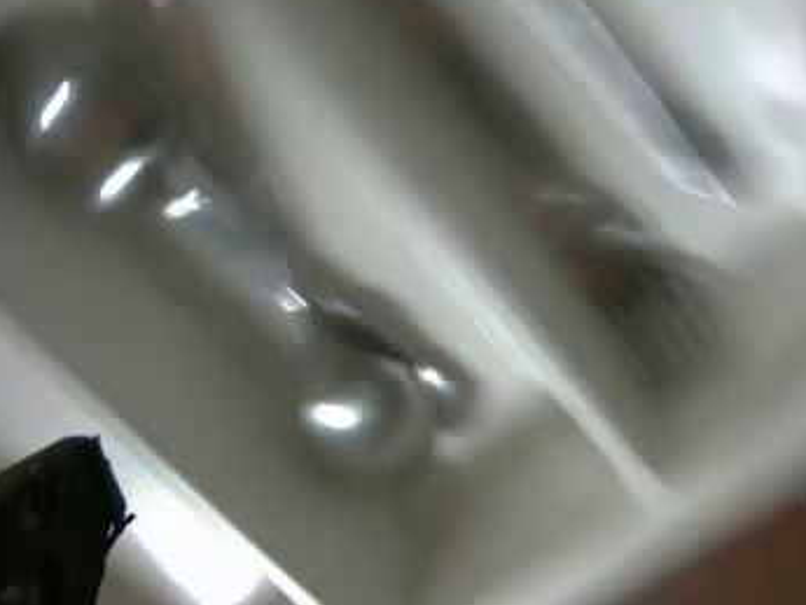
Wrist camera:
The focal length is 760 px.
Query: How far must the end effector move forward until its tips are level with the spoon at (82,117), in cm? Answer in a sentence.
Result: Ignoring sideways offset, the spoon at (82,117) is ahead of the fingertips along the tool axis by 14.6 centimetres.
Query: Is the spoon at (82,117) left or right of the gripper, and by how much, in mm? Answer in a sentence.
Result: The side-to-side move that centers the gripper on the spoon at (82,117) is 118 millimetres to the left.
